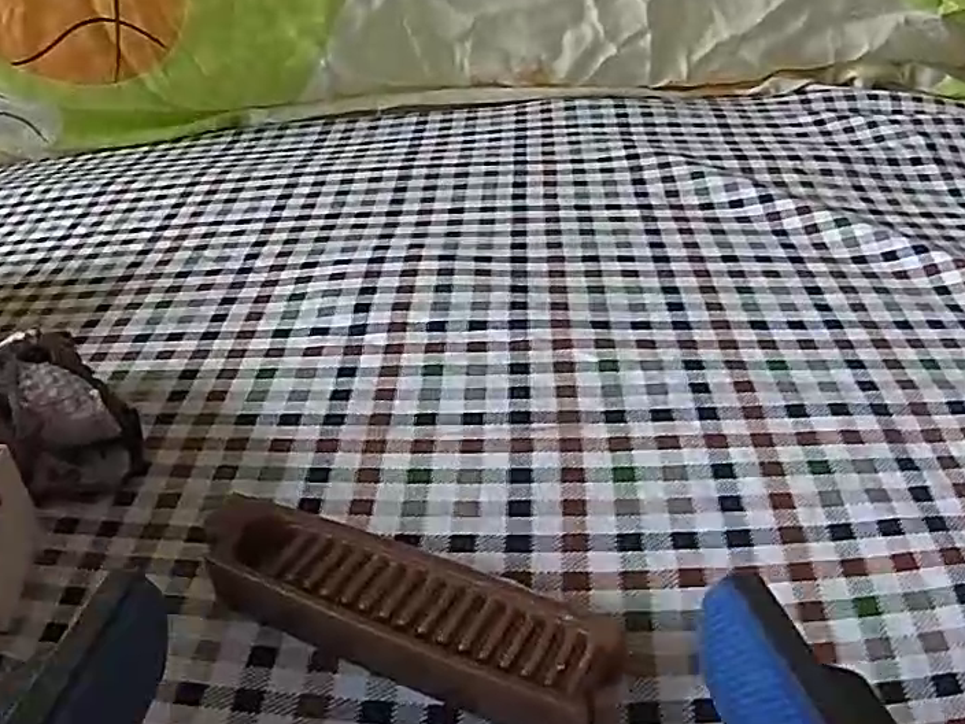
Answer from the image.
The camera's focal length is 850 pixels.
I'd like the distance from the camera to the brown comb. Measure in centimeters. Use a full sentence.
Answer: The camera is separated from the brown comb by 16.3 cm.
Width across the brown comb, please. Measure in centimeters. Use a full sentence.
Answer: The span of the brown comb from edge to edge is 2.8 cm.
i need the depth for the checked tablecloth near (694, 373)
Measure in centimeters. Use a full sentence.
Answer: Relative to the camera, the checked tablecloth sits at a depth of 25.0 cm.
